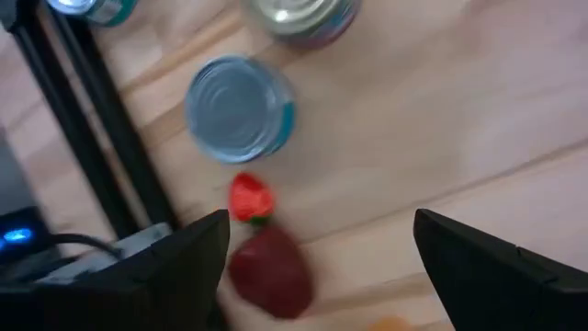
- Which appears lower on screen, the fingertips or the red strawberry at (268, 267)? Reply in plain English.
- The red strawberry at (268, 267) is lower in the photo.
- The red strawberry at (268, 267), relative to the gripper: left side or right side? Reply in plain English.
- Relative to my fingers, the red strawberry at (268, 267) is on my left.
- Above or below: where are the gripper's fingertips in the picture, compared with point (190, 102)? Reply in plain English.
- In the picture, the gripper's fingertips are below point (190, 102).
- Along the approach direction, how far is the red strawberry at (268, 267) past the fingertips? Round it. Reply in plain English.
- Counting only the direction the gripper points, the red strawberry at (268, 267) is ahead of the jaw tips by 10 centimetres.
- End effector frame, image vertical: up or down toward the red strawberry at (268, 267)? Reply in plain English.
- To point straight at the red strawberry at (268, 267), the robot's hand shifts in its camera picture down.
